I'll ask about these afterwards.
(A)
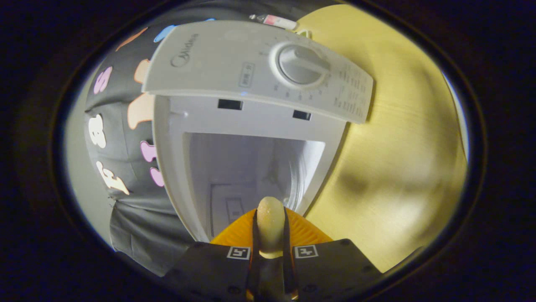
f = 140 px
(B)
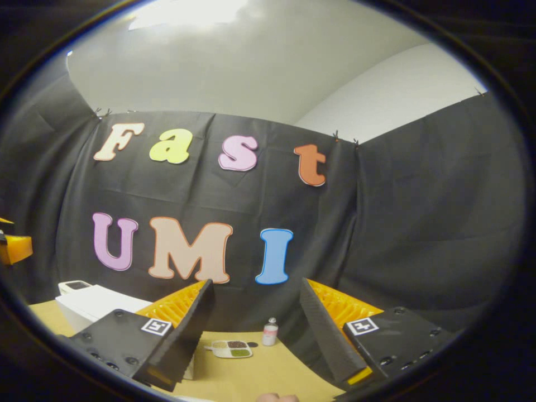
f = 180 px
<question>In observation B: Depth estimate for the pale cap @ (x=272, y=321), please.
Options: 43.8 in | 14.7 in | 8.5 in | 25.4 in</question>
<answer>25.4 in</answer>
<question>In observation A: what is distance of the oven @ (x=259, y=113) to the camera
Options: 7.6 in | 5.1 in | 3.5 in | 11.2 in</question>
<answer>5.1 in</answer>
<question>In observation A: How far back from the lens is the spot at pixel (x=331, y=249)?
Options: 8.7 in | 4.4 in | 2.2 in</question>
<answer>2.2 in</answer>
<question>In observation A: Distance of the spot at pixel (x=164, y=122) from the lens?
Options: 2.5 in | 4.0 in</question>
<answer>4.0 in</answer>
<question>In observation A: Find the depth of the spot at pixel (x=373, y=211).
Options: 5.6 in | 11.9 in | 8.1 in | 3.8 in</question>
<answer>5.6 in</answer>
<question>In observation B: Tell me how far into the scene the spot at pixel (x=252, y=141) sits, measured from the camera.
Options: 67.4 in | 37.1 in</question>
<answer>37.1 in</answer>
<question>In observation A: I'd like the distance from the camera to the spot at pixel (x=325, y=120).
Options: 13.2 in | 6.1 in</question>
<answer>6.1 in</answer>
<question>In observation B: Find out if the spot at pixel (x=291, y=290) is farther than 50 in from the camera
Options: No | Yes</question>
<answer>No</answer>
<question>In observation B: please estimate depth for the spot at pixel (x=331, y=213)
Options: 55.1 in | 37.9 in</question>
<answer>37.9 in</answer>
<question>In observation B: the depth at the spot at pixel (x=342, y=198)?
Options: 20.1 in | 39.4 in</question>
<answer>39.4 in</answer>
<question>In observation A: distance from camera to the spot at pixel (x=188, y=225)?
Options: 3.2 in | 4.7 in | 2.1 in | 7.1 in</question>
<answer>7.1 in</answer>
